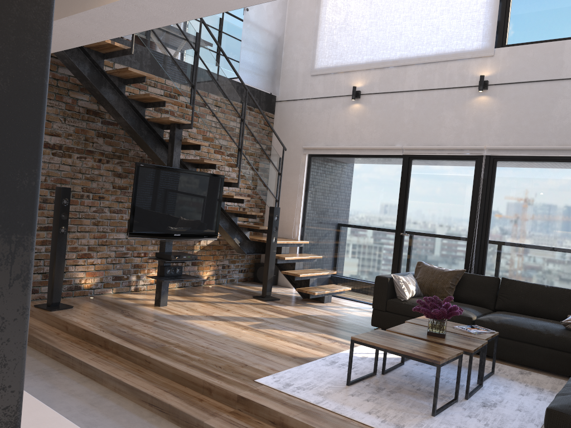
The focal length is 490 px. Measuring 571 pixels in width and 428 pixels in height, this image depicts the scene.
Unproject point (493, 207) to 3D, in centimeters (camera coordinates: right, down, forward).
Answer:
(245, -17, 582)

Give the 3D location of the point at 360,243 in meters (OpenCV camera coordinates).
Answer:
(1.04, 0.30, 6.88)

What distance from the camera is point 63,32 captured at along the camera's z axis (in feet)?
10.6

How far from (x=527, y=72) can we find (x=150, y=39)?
4.11m

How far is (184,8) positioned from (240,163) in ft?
10.7

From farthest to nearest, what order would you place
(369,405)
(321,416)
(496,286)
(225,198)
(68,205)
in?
(225,198) > (496,286) > (68,205) > (369,405) > (321,416)

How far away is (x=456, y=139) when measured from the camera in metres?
6.04

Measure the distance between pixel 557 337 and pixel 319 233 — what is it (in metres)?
3.67

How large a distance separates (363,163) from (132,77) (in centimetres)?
331

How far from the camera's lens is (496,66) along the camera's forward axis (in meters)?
5.78

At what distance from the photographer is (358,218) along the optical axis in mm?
6908

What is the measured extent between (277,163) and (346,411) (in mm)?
3984

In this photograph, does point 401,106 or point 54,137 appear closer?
point 54,137

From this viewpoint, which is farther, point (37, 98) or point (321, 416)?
point (321, 416)

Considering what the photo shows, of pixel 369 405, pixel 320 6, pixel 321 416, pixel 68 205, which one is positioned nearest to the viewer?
pixel 321 416

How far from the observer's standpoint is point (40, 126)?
45 cm

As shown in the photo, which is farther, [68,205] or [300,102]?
[300,102]

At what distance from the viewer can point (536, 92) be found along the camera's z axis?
5504mm

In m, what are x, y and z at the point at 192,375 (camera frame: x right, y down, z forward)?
(-0.65, 1.06, 3.42)

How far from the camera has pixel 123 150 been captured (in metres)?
5.77

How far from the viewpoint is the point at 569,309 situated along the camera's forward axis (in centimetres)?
476

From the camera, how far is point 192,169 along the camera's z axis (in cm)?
592

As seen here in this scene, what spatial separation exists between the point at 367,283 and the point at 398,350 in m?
3.56
